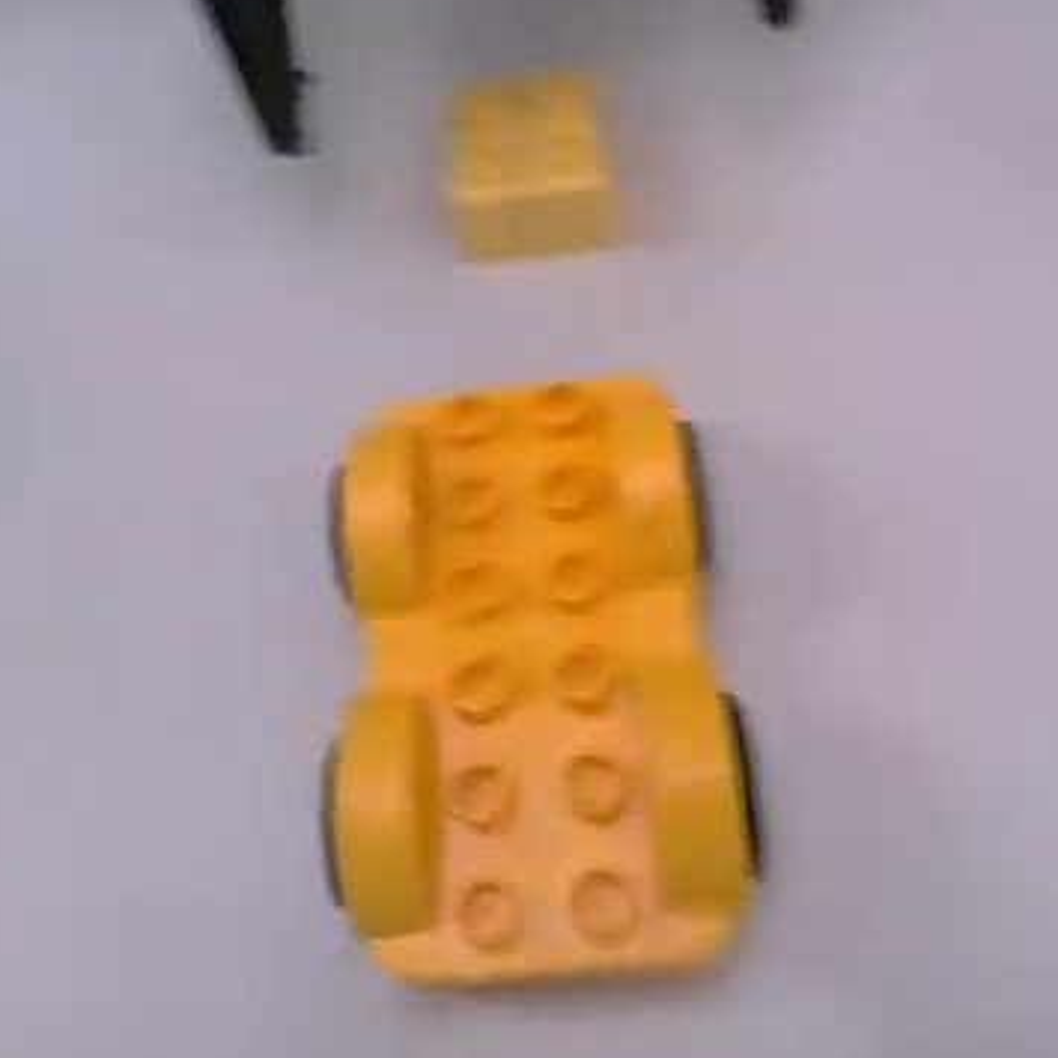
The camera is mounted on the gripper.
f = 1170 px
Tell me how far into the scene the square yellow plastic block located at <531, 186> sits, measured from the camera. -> 23.5 cm
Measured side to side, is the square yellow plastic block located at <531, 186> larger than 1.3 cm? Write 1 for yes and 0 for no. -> 1
